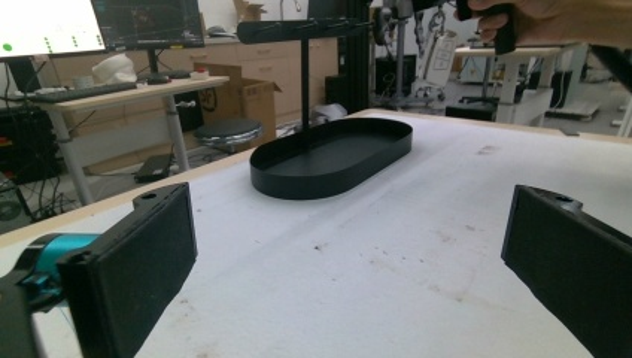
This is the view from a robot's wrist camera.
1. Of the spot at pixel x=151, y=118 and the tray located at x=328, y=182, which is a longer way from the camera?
the spot at pixel x=151, y=118
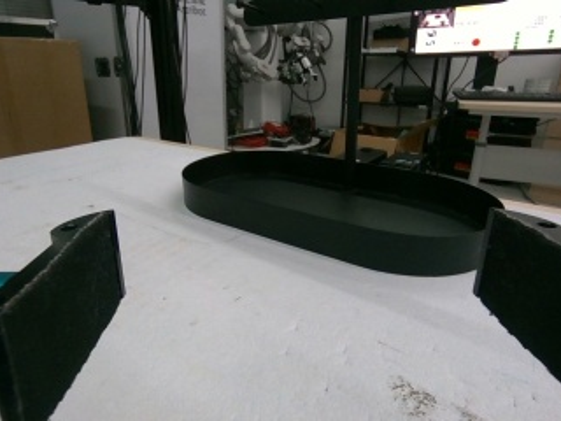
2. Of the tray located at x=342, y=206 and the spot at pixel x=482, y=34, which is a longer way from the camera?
the spot at pixel x=482, y=34
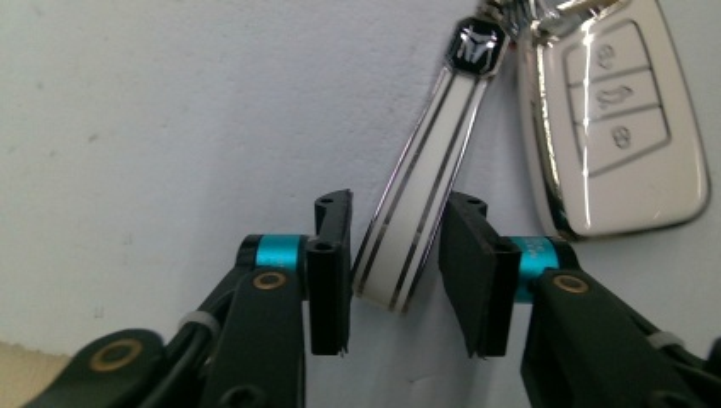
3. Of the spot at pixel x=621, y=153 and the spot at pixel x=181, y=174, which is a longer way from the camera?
the spot at pixel x=181, y=174
